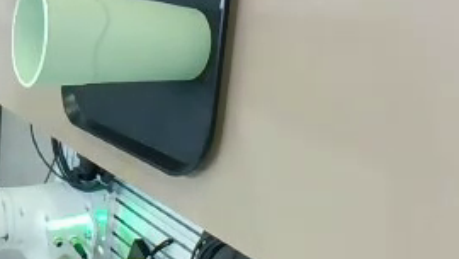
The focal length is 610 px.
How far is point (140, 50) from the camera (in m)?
0.497
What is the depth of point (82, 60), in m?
0.472
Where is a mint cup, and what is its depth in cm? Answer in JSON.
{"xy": [79, 36], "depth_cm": 46.0}
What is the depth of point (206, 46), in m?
0.531
